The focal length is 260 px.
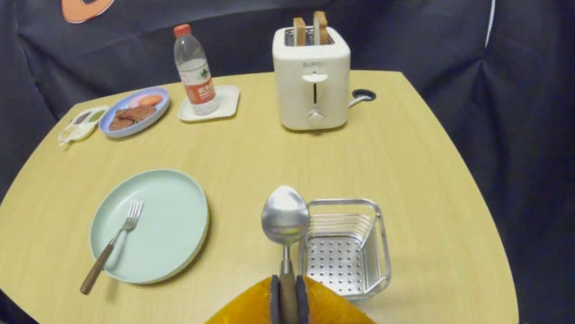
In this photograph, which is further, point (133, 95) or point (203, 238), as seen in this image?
point (133, 95)

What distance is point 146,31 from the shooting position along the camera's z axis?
2.129ft

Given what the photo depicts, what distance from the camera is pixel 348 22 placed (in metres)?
0.653

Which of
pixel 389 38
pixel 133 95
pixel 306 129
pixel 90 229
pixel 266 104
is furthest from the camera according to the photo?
pixel 389 38

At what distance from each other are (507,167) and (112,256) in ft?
3.259

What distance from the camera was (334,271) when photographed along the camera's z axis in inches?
10.16

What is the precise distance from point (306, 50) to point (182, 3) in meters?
0.564

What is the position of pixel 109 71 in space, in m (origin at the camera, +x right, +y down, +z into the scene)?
(-0.670, -0.397, 0.727)

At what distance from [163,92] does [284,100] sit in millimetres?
396

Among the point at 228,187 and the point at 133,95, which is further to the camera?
the point at 133,95

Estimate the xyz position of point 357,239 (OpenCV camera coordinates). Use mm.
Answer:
(84, 106, 286)

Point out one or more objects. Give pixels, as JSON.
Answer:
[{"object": "spoon", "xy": [285, 217]}, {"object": "wire cutlery holder", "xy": [344, 248]}]

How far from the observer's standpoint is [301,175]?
388mm

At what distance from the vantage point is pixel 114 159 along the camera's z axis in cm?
45.8

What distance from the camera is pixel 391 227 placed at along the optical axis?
0.298m

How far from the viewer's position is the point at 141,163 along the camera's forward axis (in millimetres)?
440

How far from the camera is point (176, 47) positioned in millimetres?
416

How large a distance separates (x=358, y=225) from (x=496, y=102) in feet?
2.416
